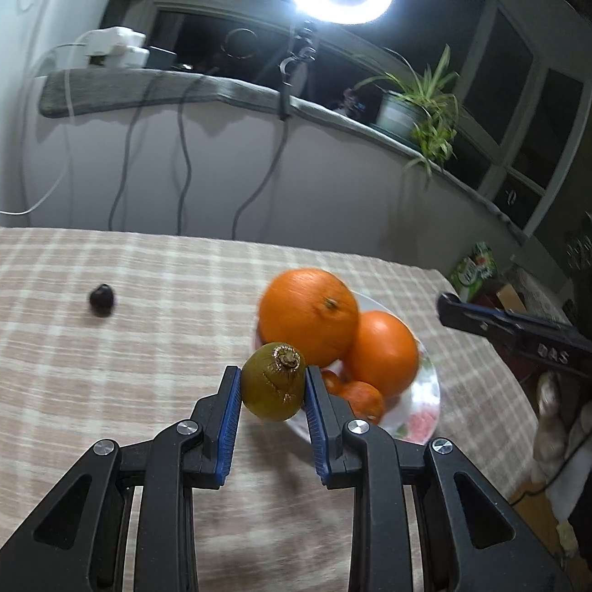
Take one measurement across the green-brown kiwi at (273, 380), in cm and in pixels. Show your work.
Physical span ~ 3.5 cm
Edges: (269, 421), (277, 342)
Span in the image = sqrt((277 - 269)**2 + (421 - 342)**2) = 79 px
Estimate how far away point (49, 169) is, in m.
0.336
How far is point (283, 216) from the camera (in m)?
0.550
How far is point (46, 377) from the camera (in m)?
0.150
